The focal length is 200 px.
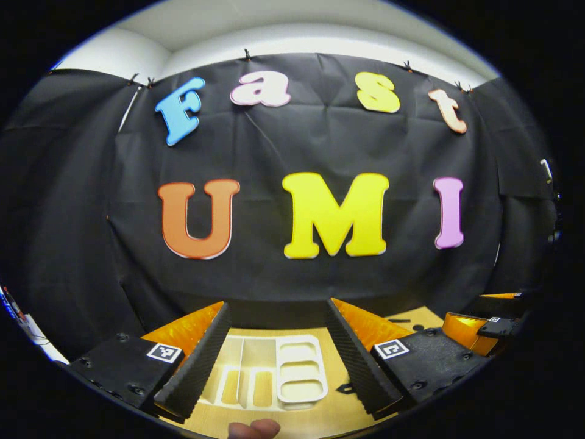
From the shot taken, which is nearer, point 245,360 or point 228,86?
point 245,360

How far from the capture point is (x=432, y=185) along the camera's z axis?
562 mm

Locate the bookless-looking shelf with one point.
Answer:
(270, 371)

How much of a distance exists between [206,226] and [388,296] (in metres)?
0.692

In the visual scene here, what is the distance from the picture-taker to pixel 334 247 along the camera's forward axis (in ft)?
1.903

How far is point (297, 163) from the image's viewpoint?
558 mm

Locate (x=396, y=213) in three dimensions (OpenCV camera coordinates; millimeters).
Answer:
(348, -23, 580)

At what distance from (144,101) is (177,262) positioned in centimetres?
78.9

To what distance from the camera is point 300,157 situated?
55.8 cm

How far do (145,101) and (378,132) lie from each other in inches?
37.41

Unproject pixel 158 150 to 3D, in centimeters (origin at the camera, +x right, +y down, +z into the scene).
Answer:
(-45.7, -27.5, 51.2)

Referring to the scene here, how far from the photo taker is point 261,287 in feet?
1.881

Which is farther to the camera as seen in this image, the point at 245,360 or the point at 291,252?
the point at 291,252

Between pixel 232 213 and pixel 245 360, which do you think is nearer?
pixel 245 360

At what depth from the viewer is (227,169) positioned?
0.545m

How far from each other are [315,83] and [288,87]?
0.361 feet

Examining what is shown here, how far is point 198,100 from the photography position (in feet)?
1.693

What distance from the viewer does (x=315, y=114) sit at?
1.817 feet
